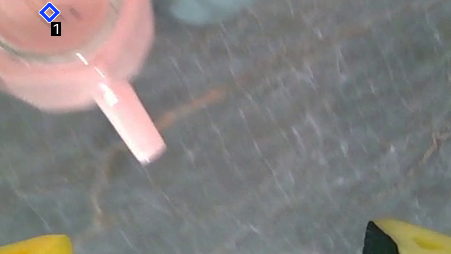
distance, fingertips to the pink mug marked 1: 10 cm
